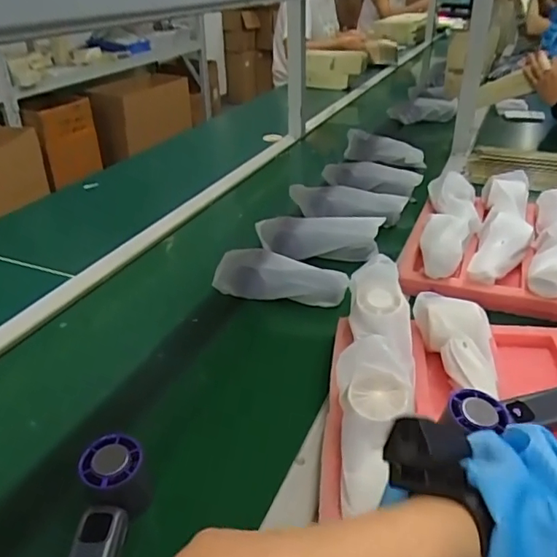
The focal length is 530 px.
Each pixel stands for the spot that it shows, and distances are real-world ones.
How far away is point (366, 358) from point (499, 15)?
211.5 centimetres

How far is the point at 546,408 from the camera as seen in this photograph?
487mm

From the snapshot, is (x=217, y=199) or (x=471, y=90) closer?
(x=217, y=199)

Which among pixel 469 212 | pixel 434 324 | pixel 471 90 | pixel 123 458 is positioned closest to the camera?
pixel 123 458

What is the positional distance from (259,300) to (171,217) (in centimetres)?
25.7

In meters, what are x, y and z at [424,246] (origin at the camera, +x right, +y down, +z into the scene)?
(0.205, -0.046, 0.743)

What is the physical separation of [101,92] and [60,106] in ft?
0.881

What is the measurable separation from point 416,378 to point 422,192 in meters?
0.555

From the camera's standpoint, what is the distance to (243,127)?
1.655m

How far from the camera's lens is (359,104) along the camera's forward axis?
70.33 inches

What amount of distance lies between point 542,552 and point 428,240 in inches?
20.15

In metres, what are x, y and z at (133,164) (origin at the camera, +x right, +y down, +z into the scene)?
(-0.311, -0.244, 1.132)

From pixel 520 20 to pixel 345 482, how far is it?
6.355 ft

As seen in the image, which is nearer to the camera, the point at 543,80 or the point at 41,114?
the point at 543,80

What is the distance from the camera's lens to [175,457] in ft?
2.032

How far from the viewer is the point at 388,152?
1.153m

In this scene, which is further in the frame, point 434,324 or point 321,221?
point 321,221

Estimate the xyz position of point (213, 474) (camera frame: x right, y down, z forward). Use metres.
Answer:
(-0.077, 0.233, 0.629)

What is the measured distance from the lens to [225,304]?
74.1 cm

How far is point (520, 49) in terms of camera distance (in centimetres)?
198.1

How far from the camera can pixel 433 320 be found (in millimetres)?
580

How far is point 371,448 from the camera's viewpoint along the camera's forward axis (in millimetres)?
452

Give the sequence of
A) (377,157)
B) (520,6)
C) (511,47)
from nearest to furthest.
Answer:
1. (377,157)
2. (520,6)
3. (511,47)
